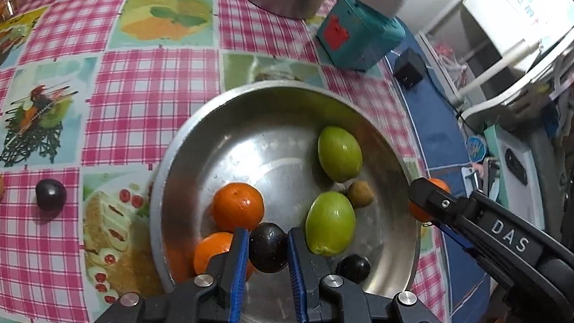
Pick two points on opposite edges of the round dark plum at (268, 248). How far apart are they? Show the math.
Actual size ~ 2.6 cm
Edge pixels: (268, 222), (268, 273)
Apparent size = 273 - 222 = 51 px
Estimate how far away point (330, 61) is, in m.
0.287
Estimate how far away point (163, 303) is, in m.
0.066
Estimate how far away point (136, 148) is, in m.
0.176
